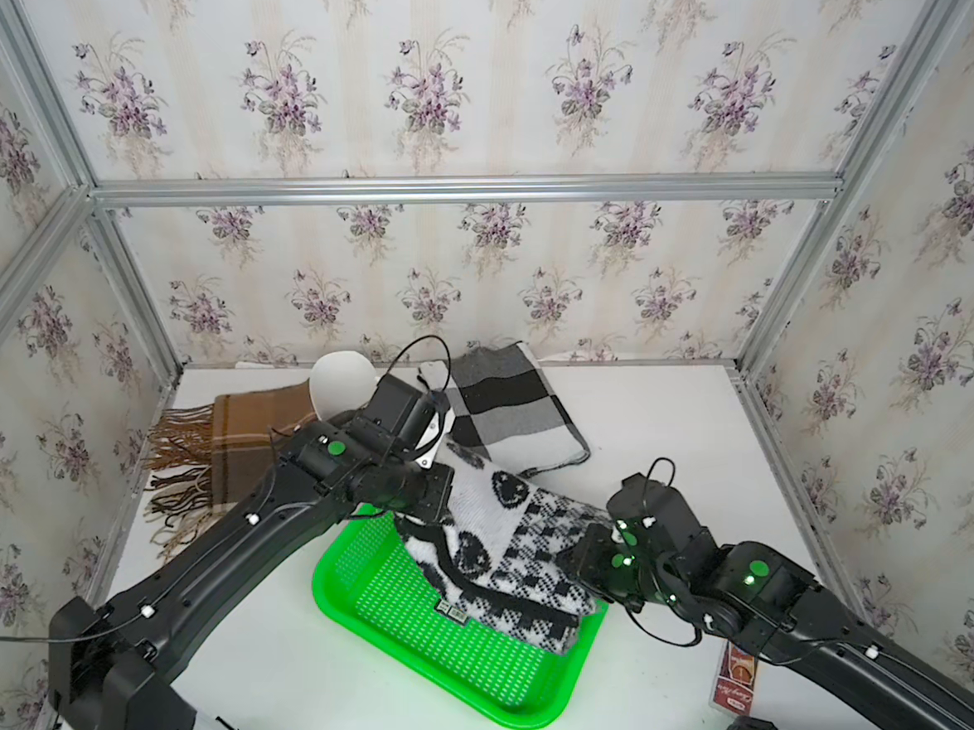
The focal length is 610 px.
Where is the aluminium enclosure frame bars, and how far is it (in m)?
(101, 194), 0.955 m
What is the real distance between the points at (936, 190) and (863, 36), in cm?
23.6
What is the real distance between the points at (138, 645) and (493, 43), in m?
0.85
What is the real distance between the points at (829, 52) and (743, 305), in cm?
44.8
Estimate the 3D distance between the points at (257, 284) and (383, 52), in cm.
46.8
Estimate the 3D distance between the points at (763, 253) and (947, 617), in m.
0.64
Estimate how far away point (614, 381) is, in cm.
122.4
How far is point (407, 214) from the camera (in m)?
1.03
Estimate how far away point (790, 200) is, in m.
1.01
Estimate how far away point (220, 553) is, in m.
0.46
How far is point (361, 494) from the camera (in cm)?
53.9
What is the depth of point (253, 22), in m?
0.81
